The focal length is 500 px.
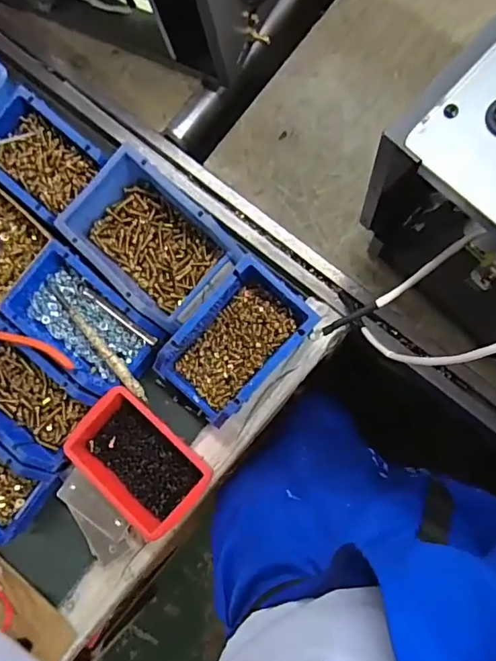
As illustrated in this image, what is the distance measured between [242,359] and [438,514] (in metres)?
0.245

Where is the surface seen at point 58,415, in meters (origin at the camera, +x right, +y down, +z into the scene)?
(-0.216, 0.097, 0.562)

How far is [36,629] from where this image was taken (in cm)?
56.2

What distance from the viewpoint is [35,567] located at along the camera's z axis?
22.76 inches

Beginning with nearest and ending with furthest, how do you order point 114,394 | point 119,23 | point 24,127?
point 114,394, point 24,127, point 119,23

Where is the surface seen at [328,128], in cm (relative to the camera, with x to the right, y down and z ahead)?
(9.8, -24.6, 63.0)

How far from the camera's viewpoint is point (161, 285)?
0.581 m

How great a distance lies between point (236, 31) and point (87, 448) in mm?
511

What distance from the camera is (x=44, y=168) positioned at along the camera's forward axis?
0.600 m

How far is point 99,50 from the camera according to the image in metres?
0.690

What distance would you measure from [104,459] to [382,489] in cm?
30.7

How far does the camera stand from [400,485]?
1.569ft

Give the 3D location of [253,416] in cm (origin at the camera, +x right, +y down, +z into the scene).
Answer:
(0.6, 9.9, 56.7)

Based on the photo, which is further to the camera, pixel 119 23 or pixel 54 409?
pixel 119 23

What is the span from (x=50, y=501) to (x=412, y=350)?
0.454 meters

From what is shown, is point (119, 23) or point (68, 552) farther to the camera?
point (119, 23)

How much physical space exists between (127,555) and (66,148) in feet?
1.569

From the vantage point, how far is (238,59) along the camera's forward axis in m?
0.631

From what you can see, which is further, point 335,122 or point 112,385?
point 335,122

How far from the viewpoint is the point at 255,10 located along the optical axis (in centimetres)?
60.8

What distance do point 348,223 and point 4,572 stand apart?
585 mm

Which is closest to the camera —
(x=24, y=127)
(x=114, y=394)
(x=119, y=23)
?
(x=114, y=394)

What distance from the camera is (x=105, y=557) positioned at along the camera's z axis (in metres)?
0.553
